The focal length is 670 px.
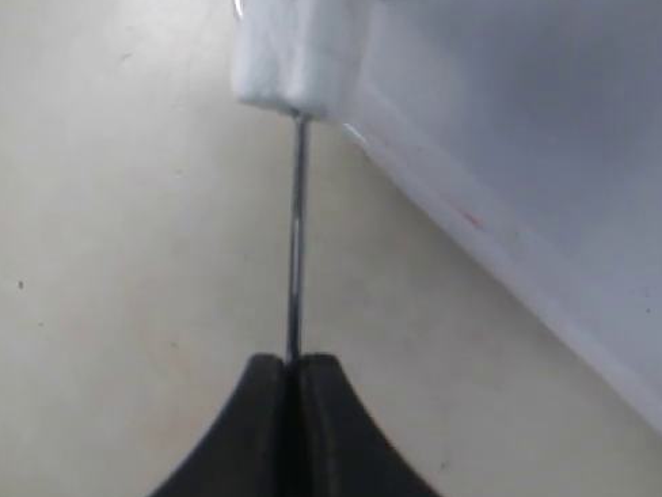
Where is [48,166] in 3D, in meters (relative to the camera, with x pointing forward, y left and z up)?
(0.310, 0.134, 0.039)

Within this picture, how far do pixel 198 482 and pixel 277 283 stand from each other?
17.6cm

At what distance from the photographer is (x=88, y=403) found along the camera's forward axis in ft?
0.97

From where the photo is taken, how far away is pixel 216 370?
10.40 inches

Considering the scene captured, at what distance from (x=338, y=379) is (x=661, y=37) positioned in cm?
15.2

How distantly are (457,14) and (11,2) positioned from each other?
0.755ft

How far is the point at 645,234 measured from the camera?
0.647ft

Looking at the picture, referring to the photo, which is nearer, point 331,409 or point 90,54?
point 331,409

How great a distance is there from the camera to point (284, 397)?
0.332 ft

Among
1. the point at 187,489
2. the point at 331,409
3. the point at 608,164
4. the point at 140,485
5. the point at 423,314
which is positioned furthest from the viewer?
the point at 140,485

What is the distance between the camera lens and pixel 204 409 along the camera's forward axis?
0.872 ft

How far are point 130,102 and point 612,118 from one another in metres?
0.19

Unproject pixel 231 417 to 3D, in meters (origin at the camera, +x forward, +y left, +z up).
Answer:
(0.093, 0.014, -0.023)

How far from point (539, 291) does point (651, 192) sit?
1.65 inches

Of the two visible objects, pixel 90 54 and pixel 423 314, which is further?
pixel 90 54

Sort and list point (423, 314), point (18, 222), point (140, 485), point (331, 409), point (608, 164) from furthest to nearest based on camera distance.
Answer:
point (18, 222) → point (140, 485) → point (423, 314) → point (608, 164) → point (331, 409)

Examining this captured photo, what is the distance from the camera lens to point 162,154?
279mm

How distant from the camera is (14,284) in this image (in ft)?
1.05

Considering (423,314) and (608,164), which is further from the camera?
(423,314)

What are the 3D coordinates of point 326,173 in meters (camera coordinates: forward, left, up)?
(0.244, 0.002, 0.028)

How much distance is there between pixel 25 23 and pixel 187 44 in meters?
0.10

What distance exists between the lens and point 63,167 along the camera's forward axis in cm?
30.6

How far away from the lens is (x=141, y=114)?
0.934ft
